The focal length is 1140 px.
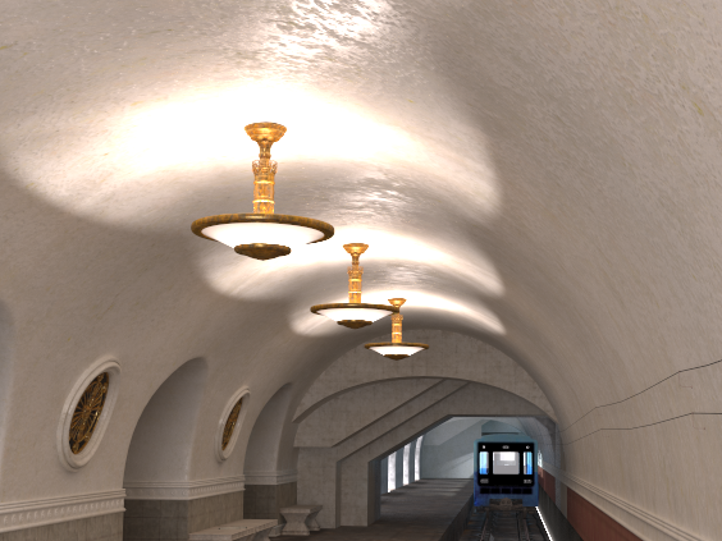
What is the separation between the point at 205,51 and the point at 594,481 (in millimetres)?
10025

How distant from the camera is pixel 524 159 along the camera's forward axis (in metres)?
6.51

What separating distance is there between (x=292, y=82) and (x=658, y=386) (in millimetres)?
3052

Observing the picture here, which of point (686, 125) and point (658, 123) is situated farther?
point (658, 123)

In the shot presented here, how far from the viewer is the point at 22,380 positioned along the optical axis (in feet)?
32.8

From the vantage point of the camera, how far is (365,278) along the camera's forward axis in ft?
50.5

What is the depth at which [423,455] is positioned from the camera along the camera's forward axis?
59176 millimetres

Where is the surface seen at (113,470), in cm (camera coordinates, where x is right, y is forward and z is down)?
(-278, 1279, 224)

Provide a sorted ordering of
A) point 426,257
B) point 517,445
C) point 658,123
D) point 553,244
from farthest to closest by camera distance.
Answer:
point 517,445, point 426,257, point 553,244, point 658,123

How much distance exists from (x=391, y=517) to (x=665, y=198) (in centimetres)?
2336

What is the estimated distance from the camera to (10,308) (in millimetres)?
9159

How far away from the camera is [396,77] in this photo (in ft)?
21.0

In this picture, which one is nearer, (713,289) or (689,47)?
(689,47)

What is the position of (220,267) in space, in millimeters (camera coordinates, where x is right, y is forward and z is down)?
(-1496, 12229, -24)

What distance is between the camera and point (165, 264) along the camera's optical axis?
11.0 m

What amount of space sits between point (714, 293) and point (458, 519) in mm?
25327

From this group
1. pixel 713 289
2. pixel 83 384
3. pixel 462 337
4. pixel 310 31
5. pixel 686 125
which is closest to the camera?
pixel 686 125

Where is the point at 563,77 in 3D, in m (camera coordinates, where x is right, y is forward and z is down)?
(0.84, 4.68, -0.80)

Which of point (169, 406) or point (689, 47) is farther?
point (169, 406)

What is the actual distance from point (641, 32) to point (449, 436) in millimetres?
55968

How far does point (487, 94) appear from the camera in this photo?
19.0ft

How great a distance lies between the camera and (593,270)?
745 centimetres

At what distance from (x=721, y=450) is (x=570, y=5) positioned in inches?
108
